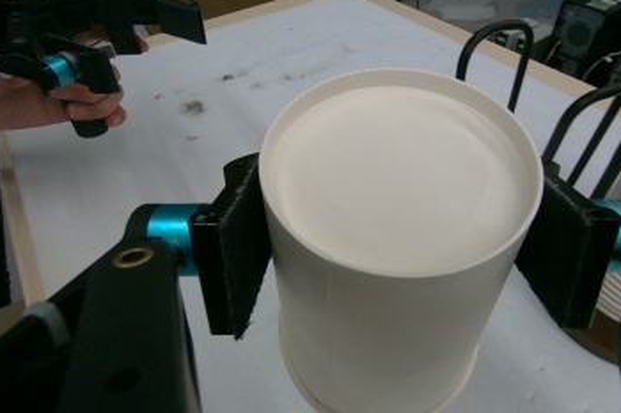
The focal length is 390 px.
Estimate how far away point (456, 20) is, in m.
2.112
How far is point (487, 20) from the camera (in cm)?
210.6
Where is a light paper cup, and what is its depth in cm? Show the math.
Position in the image: (401, 169)
Opposite edges: (272, 241), (520, 241)
Size in the image = 520 − 272 = 248 px
Actual size ≈ 5.2 cm
Depth = focal length × actual size / size in the image = 390 × 5.2 / 248 = 8.2 cm
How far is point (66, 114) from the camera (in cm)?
30.0
